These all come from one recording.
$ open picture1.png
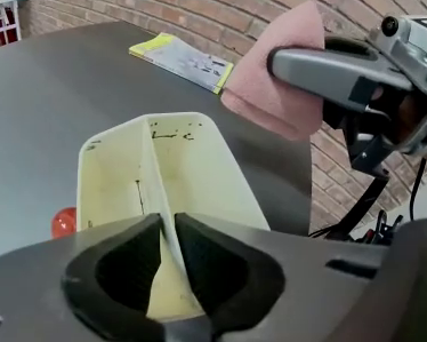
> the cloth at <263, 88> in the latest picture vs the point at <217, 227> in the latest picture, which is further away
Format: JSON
{"result": "cloth at <263, 88> in the latest picture"}
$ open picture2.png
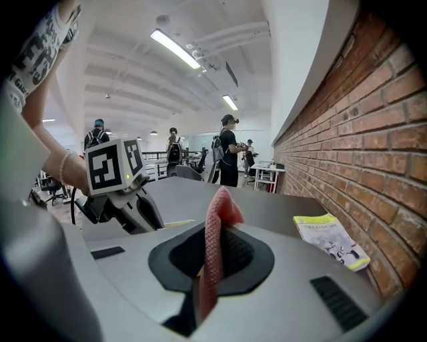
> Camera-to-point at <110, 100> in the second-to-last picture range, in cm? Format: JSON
{"result_cm": 24.1}
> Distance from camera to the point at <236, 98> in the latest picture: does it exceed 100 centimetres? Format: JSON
{"result": true}
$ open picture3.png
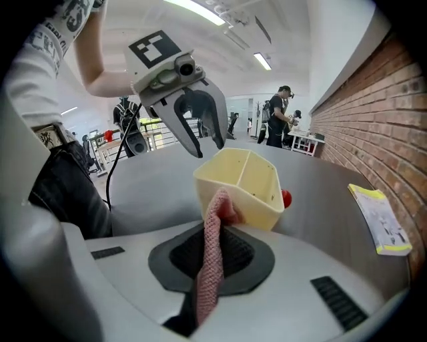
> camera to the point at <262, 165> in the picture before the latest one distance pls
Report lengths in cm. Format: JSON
{"result_cm": 197.7}
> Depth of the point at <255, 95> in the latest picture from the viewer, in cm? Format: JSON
{"result_cm": 414.5}
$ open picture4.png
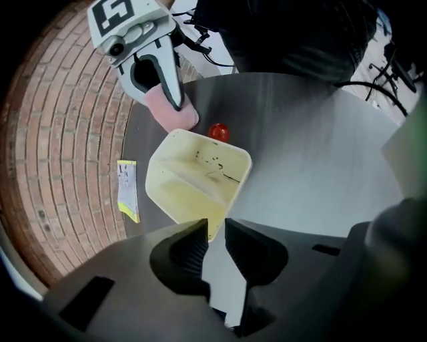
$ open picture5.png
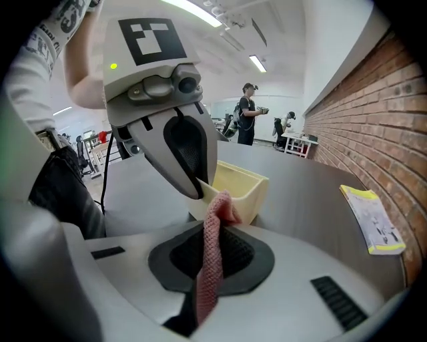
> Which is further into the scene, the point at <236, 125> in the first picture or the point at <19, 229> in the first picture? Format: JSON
{"result": "point at <236, 125> in the first picture"}
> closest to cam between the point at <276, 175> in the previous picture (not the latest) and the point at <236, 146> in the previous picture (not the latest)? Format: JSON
{"result": "point at <276, 175> in the previous picture (not the latest)"}
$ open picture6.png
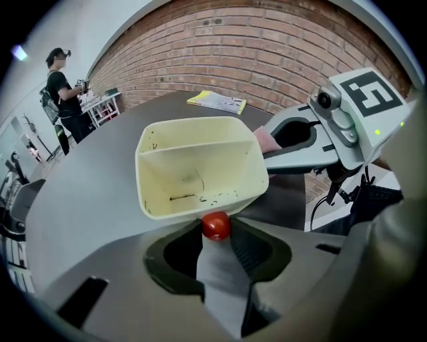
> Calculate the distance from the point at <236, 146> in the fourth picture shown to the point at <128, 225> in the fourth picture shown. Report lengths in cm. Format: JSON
{"result_cm": 69.4}
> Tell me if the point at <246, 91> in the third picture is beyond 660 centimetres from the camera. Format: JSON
{"result": false}
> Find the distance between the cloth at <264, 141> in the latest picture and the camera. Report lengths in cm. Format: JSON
{"result_cm": 10.2}
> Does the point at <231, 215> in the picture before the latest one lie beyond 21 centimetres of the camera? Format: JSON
{"result": false}
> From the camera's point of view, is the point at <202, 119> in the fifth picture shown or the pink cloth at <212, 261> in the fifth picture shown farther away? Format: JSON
{"result": "point at <202, 119> in the fifth picture shown"}
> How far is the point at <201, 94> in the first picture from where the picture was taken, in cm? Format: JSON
{"result_cm": 36.1}
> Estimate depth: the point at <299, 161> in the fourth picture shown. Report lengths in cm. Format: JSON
{"result_cm": 14.3}
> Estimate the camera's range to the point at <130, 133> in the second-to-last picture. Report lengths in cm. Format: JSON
{"result_cm": 8.5}
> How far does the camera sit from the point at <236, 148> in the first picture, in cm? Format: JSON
{"result_cm": 31.3}
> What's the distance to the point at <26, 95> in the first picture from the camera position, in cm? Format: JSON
{"result_cm": 16.2}
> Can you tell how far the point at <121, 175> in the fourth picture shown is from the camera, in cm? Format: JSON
{"result_cm": 38.8}
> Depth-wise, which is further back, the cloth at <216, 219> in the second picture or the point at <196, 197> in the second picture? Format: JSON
{"result": "point at <196, 197> in the second picture"}
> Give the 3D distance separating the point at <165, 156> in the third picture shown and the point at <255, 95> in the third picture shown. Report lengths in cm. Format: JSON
{"result_cm": 565.4}
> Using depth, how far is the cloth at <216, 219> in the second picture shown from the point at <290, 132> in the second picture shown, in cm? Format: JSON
{"result_cm": 180.1}
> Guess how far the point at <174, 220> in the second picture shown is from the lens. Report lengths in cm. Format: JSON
{"result_cm": 34.1}
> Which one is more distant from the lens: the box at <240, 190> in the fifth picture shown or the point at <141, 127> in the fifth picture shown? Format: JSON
{"result": "box at <240, 190> in the fifth picture shown"}
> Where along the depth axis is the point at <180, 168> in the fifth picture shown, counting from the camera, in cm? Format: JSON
{"result_cm": 10.7}
